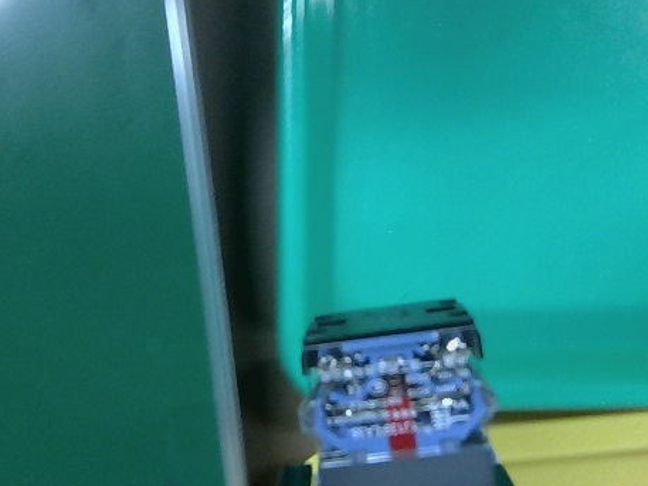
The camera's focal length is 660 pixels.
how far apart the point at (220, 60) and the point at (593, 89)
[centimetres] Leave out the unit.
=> 16
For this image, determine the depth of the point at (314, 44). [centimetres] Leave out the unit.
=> 27
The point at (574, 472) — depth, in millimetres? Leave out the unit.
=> 274
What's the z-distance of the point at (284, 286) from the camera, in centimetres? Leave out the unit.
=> 28
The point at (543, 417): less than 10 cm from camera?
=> nope
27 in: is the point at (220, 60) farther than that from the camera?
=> nope
